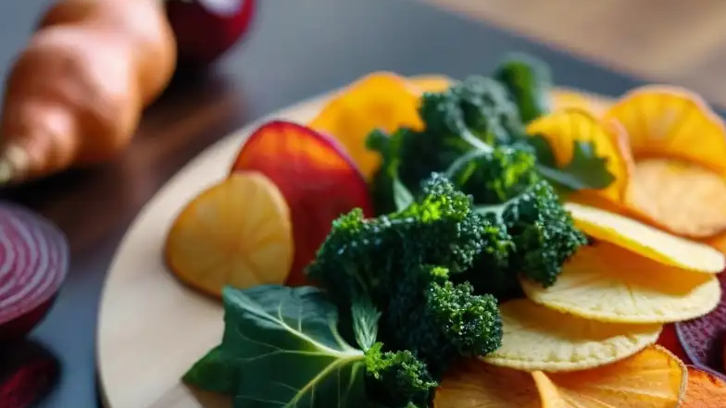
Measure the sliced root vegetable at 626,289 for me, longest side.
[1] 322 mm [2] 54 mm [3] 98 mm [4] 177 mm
2
